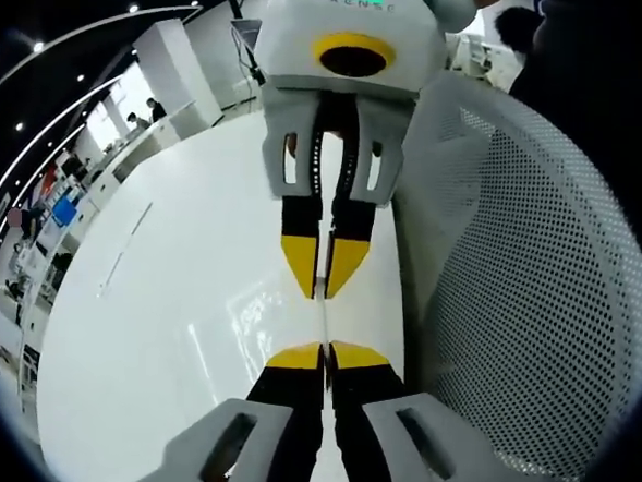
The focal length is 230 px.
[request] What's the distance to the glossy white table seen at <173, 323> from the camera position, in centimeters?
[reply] approx. 24.5 centimeters
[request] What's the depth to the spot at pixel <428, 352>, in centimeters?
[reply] approx. 16.4 centimeters
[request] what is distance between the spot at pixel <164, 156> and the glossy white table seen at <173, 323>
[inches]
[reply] approx. 33.8 inches
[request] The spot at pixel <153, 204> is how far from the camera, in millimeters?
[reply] approx. 493 millimeters
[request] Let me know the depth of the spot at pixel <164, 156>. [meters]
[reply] approx. 0.777 meters
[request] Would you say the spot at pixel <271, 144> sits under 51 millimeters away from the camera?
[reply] no
